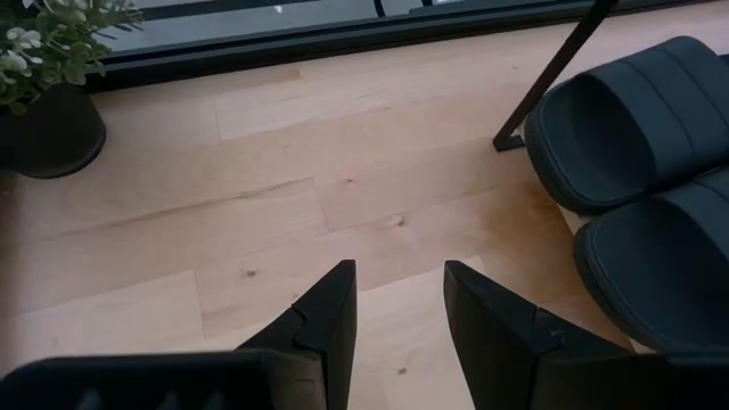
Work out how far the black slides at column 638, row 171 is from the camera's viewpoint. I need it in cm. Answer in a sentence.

The black slides at column 638, row 171 appears at a camera distance of 23 cm.

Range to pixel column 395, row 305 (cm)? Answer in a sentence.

The z-distance from the camera to pixel column 395, row 305 is 26 cm.

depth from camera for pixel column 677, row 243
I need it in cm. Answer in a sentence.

Seen from the camera, pixel column 677, row 243 lies at a depth of 21 cm.

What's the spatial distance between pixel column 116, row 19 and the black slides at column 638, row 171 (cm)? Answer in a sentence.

The straight-line distance between pixel column 116, row 19 and the black slides at column 638, row 171 is 32 cm.

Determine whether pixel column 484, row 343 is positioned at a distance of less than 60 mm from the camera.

no

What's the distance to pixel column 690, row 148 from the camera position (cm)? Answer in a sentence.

The distance from the camera to pixel column 690, row 148 is 22 cm.

